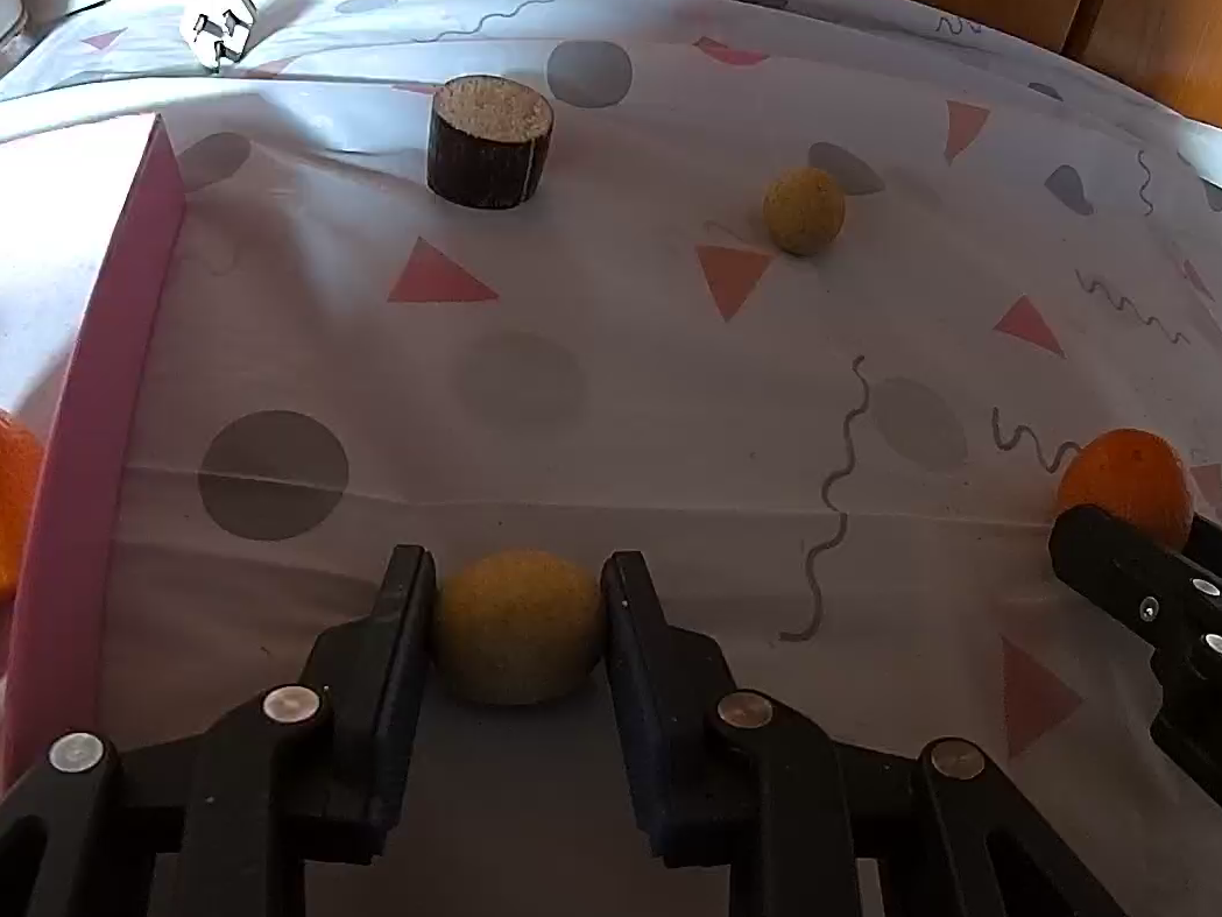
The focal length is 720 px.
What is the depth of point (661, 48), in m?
0.240
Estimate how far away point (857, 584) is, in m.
0.130
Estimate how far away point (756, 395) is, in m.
0.163
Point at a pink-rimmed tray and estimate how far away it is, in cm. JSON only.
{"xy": [101, 387], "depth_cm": 12.2}
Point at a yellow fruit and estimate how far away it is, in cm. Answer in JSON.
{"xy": [517, 626], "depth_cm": 10.1}
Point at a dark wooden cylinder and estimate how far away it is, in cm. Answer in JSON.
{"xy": [492, 139], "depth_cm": 18.4}
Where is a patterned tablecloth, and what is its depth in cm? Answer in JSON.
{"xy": [637, 364], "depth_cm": 16.6}
